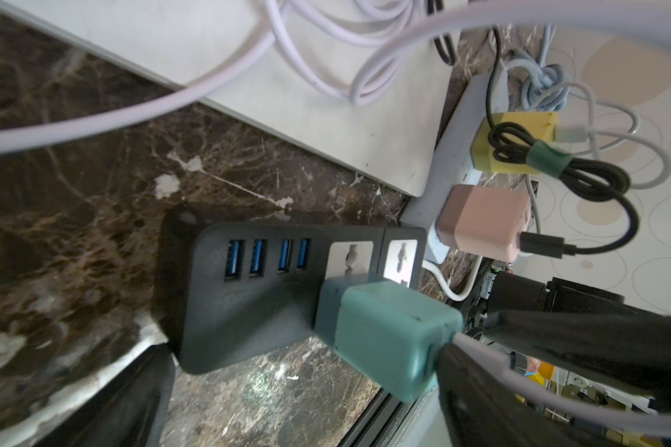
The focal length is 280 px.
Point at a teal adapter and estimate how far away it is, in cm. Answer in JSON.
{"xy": [387, 329], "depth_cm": 9.7}
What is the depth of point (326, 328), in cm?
11.6
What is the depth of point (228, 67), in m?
0.10
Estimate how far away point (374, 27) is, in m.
0.14
